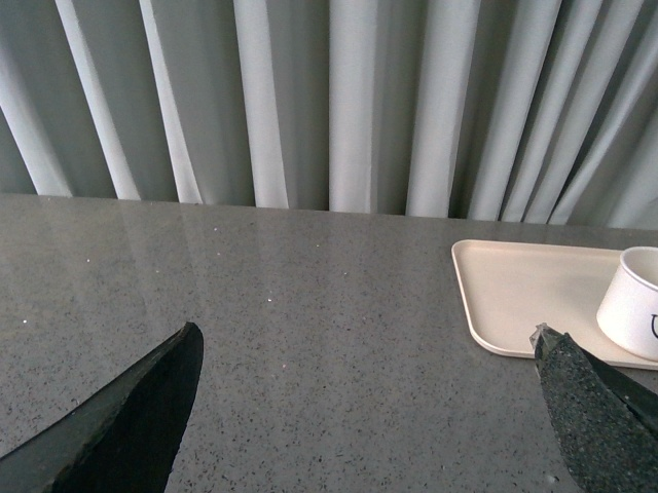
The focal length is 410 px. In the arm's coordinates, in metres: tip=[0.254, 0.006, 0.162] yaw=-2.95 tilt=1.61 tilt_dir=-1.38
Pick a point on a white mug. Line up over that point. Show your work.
White mug: at (627, 315)
Spot straight below the gripper: below the picture
Offset right in the picture ≈ 0.287 m
Offset up in the picture ≈ 0.240 m
Picture right, in the arm's axes = (cos(yaw), sin(yaw)) = (cos(-2.95), sin(-2.95)) = (-0.982, -0.190)
Picture up, in the arm's axes = (-sin(yaw), cos(yaw)) = (0.190, -0.982)
Move = offset right * picture right + offset up * picture up = 0.287 * (-0.982, -0.190) + 0.240 * (0.190, -0.982) = (-0.236, -0.290) m
Goal = tip + move = (0.254, 0.006) + (-0.236, -0.290) = (0.018, -0.284) m
Length of the move = sqrt((-0.236)^2 + (-0.290)^2) = 0.374 m
Lined up before the move (within 0.02 m)? 0.374 >= 0.02, so no
